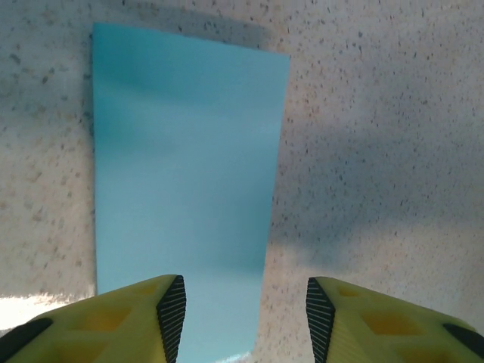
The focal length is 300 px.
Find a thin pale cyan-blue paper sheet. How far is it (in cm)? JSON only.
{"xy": [189, 109], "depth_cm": 14.5}
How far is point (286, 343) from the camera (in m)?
0.246
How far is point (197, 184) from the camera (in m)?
0.159
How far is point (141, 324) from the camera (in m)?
0.062
